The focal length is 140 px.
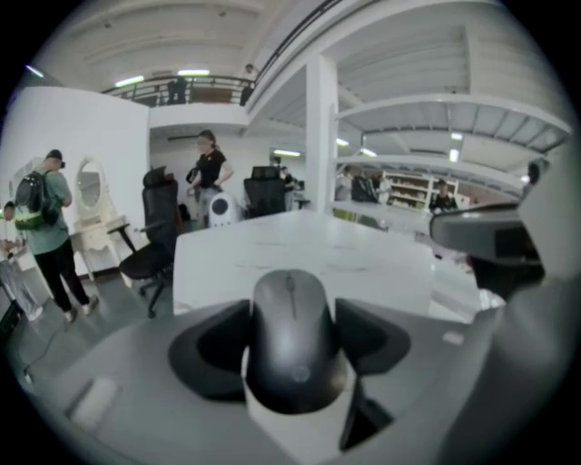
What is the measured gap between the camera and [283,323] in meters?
0.07

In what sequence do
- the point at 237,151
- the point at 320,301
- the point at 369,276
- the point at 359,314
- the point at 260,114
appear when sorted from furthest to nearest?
1. the point at 237,151
2. the point at 260,114
3. the point at 369,276
4. the point at 320,301
5. the point at 359,314

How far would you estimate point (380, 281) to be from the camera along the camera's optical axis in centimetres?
25.2

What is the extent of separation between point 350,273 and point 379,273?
0.222 feet

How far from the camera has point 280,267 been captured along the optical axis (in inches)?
12.11

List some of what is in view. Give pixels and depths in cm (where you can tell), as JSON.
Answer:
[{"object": "white dressing table", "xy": [92, 227]}, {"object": "dark grey computer mouse", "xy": [293, 345], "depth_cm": 6.6}]

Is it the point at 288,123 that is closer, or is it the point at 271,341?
the point at 271,341

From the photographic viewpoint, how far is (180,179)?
3.00 m

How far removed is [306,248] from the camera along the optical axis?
1.288 ft

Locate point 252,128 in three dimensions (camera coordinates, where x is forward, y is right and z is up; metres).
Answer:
(2.934, -0.996, 2.691)

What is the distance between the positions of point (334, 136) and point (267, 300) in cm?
149.1

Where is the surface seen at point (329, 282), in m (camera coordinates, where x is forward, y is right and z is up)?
(0.258, 0.076, -0.098)

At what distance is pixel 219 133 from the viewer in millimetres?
3151

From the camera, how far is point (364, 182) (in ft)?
4.63

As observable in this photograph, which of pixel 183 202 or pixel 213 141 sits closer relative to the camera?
pixel 213 141

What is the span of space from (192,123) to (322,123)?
2887 mm

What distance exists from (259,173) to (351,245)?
4.597ft

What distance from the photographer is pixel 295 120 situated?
2.94 metres
